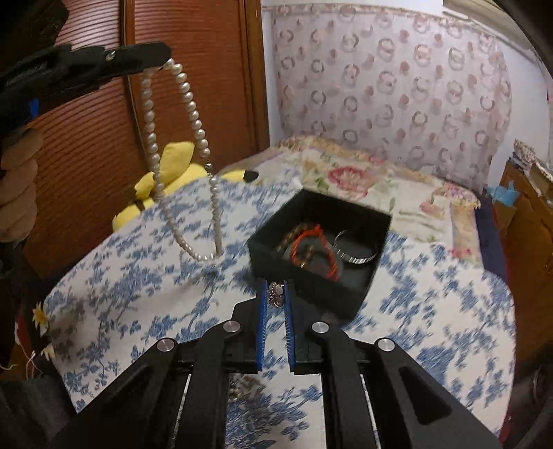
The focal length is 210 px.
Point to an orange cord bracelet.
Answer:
[311, 241]

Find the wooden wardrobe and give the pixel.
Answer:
(86, 137)

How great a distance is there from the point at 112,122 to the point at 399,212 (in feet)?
4.054

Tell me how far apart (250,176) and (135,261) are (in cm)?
54.5

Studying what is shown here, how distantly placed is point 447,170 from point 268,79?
196.6 centimetres

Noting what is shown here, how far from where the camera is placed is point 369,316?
0.660 feet

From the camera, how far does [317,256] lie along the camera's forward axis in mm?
264

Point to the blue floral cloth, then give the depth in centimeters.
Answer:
(138, 294), 23.5 centimeters

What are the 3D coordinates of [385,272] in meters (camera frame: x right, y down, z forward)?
(0.139, 0.050, 0.242)

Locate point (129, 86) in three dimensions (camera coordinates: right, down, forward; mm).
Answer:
(-566, -567, 528)

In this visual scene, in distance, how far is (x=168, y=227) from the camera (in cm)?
33.9

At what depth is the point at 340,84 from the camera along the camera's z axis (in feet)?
5.037

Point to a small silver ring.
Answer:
(275,295)

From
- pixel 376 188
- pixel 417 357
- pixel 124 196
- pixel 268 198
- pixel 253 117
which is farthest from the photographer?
pixel 253 117

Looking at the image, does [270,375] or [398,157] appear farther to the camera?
[398,157]

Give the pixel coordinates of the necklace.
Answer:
(202, 144)

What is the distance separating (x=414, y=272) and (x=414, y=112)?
6.037 feet

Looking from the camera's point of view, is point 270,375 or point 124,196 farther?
point 124,196

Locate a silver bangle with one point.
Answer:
(356, 259)

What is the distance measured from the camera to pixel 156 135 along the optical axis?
737 mm

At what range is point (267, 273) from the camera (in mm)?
231

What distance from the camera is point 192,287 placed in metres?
0.245

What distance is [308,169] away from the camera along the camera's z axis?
1.089 metres
